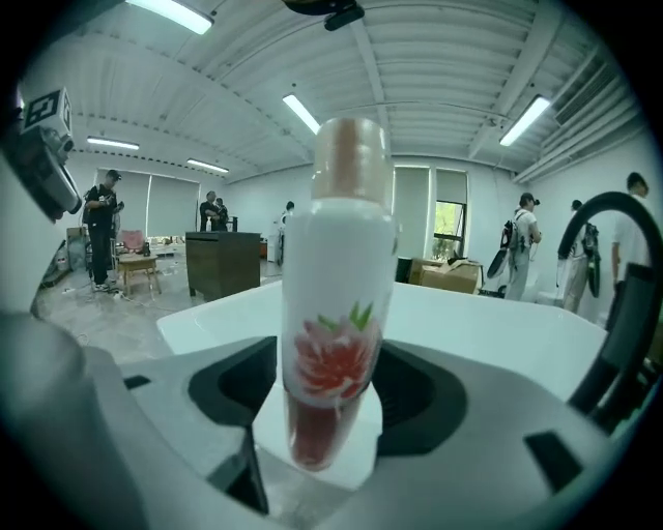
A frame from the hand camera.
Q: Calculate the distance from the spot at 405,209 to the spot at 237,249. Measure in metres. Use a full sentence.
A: A straight line from the spot at 405,209 to the spot at 237,249 would be 3.197 metres long.
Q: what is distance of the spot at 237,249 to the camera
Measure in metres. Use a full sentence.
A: From where the picture was taken, the spot at 237,249 is about 1.301 metres away.
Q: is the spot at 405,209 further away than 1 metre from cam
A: yes
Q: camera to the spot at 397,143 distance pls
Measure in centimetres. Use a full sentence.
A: The spot at 397,143 appears at a camera distance of 258.2 centimetres.
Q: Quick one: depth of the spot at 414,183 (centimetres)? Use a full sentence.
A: The spot at 414,183 appears at a camera distance of 292.2 centimetres.
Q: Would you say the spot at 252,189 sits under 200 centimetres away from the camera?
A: no
